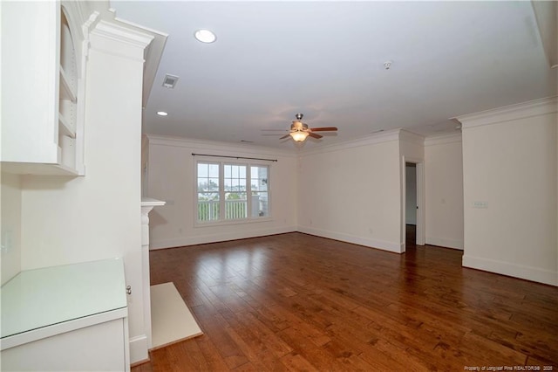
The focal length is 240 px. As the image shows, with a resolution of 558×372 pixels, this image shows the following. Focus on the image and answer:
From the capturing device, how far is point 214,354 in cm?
204

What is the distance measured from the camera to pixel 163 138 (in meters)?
5.65

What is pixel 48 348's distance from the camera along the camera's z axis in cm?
102

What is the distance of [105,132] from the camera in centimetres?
183

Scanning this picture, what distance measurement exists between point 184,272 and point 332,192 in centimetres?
425

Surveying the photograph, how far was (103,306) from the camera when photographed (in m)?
1.16

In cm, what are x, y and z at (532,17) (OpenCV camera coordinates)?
(185, -123, 179)

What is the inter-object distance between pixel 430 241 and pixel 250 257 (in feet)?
14.2

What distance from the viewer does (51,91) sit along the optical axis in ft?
3.59

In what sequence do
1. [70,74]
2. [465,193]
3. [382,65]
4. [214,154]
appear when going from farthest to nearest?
[214,154] > [465,193] > [382,65] > [70,74]

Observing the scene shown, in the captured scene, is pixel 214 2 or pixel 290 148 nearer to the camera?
pixel 214 2

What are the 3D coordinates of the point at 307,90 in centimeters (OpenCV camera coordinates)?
(35, -119, 304)

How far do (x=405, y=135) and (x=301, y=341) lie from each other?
4.76 meters

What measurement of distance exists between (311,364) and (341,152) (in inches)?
209

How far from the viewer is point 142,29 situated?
188cm

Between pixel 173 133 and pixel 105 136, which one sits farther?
pixel 173 133

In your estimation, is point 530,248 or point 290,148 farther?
point 290,148

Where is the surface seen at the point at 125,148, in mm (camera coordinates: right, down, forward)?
(-1182, -293, 1887)

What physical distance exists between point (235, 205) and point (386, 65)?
525 cm

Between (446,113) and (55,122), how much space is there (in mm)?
4870

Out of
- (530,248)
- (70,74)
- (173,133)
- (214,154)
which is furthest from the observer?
(214,154)

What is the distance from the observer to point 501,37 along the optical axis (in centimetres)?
201

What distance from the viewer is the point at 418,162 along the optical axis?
230 inches
